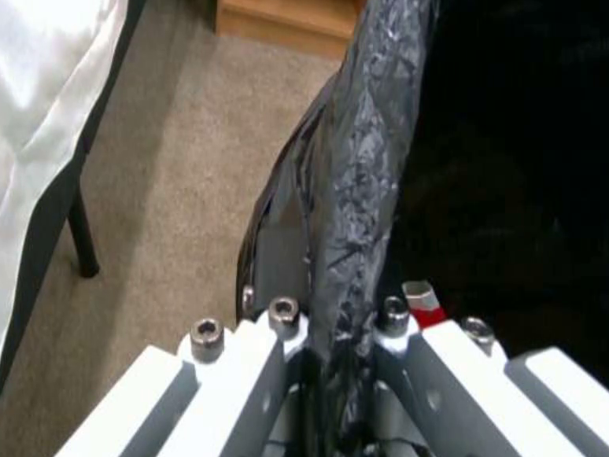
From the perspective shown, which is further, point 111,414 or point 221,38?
point 221,38

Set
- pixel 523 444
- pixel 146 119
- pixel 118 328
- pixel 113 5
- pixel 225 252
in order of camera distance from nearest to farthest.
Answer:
pixel 523 444, pixel 113 5, pixel 118 328, pixel 225 252, pixel 146 119

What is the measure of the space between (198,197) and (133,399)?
0.662 m

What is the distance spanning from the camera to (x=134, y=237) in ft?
2.077

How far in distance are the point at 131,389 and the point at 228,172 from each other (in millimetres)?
705

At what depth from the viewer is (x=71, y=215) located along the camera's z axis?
0.502 m

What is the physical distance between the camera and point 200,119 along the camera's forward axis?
813mm

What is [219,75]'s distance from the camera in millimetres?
903

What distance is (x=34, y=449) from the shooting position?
17.93 inches

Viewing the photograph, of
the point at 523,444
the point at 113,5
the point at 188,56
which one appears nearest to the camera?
the point at 523,444

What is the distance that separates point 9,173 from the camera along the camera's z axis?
0.179 meters

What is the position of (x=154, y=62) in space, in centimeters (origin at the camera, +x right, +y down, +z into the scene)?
(-34.6, -28.8, 86.3)

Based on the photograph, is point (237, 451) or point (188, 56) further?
point (188, 56)

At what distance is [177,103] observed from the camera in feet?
2.687

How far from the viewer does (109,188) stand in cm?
66.6

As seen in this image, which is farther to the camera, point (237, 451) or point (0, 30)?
point (0, 30)

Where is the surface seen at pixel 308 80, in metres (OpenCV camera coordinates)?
(0.011, -0.285, 0.984)

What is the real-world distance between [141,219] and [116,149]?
0.139 meters

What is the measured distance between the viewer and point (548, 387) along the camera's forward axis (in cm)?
7.4

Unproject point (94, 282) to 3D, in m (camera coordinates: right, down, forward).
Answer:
(-0.324, 0.063, 0.577)

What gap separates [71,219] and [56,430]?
20.6cm

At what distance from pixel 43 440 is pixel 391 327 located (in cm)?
53.7

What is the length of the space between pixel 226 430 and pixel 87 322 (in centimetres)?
57.3
